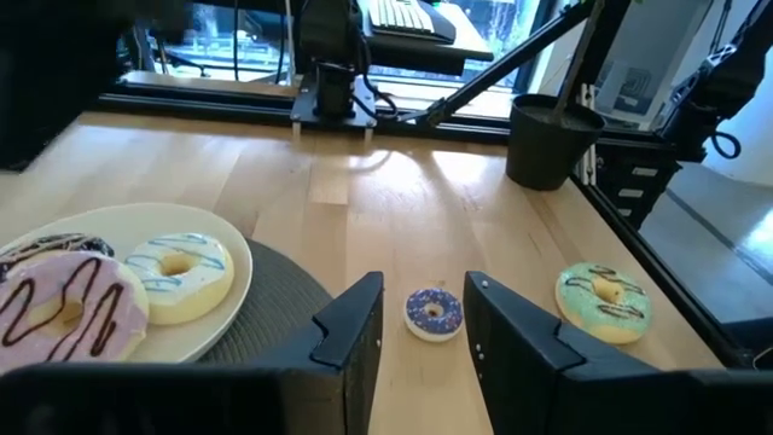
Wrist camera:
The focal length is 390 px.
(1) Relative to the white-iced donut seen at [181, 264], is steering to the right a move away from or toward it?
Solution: away from
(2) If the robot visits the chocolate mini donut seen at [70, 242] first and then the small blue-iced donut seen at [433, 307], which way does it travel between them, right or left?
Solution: right
